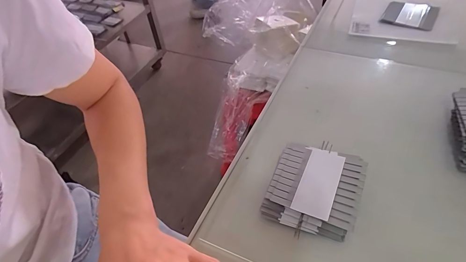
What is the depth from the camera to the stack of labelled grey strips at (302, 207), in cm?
29.6
